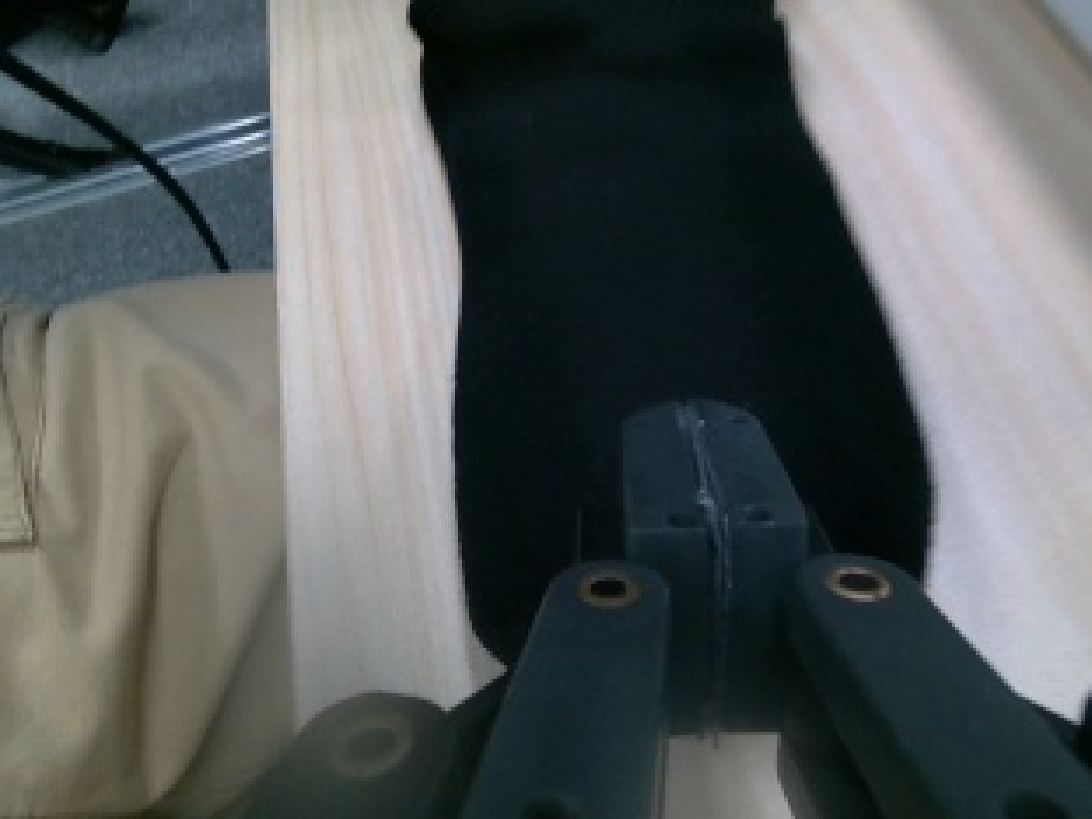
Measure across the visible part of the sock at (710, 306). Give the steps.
True span ≈ 8.4 cm
Opposite edges: (461, 330), (869, 291)
Span in the image = √((869 - 461)² + (330 - 291)²) = 410 px
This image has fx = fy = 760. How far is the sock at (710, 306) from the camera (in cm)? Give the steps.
Depth = focal length · true span / span in the image = 760 · 8.4 / 410 = 15.6 cm
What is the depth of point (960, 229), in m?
0.162
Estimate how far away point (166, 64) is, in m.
1.299
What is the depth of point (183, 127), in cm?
120.8
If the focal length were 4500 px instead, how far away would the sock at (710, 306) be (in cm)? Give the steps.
Depth = focal length · true span / span in the image = 4500 · 8.4 / 410 = 92.2 cm
